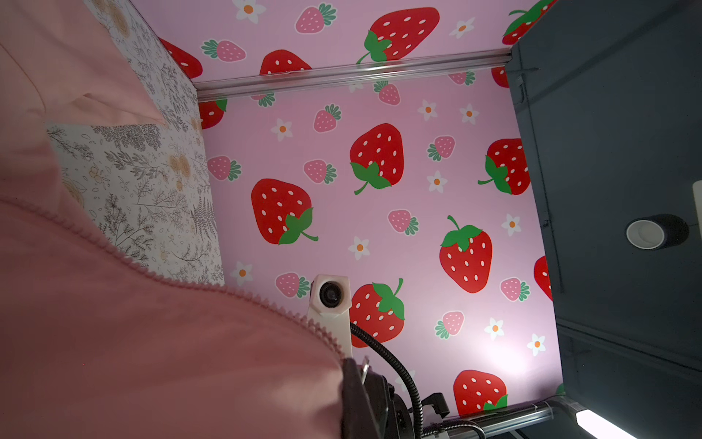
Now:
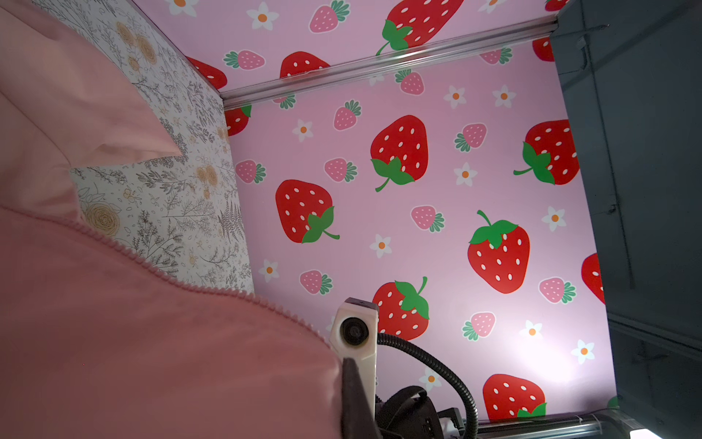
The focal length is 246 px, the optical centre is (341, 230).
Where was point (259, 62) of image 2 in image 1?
[240, 55]
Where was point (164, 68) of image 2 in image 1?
[137, 43]
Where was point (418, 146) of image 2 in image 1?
[395, 153]
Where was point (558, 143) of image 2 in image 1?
[514, 158]
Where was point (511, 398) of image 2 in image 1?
[478, 393]
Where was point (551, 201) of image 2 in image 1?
[508, 208]
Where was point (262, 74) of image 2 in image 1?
[241, 68]
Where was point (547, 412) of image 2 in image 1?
[508, 403]
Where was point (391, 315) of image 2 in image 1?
[368, 317]
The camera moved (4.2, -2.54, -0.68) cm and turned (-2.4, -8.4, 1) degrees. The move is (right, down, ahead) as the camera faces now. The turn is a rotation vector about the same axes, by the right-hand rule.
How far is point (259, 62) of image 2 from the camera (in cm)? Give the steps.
In image 1: (240, 55)
Lens distortion: small, but non-square pixels can throw off triangulation
Depth by eye ≈ 62.6 cm
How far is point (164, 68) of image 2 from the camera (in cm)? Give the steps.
In image 1: (137, 43)
Lens distortion: small, but non-square pixels can throw off triangulation
Depth by eye ≈ 45.2 cm
